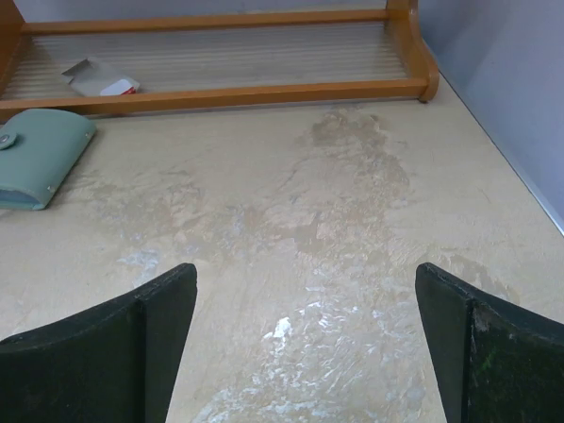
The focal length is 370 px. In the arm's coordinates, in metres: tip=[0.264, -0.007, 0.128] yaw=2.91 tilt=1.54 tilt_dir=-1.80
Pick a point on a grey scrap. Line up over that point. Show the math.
Grey scrap: pixel (94, 80)
Where the gripper would land: (307, 363)
Gap right in the image ≈ -0.229 m
Gap up in the image ≈ 0.289 m
Image right, in the arm's axes = (cos(yaw), sin(yaw)) = (cos(2.91), sin(2.91)) = (-0.973, 0.230)
Image up, in the arm's axes = (-sin(yaw), cos(yaw)) = (-0.230, -0.973)
Move = gap right × image right + gap up × image up = -0.229 × (-0.973, 0.230) + 0.289 × (-0.230, -0.973) = (0.156, -0.334) m
New position = tip + move = (0.264, -0.007) + (0.156, -0.334) = (0.420, -0.341) m
Length of the move = √(0.156² + (-0.334)²) = 0.369 m
Lined up before the move (within 0.02 m)? 0.369 ≥ 0.02, so no
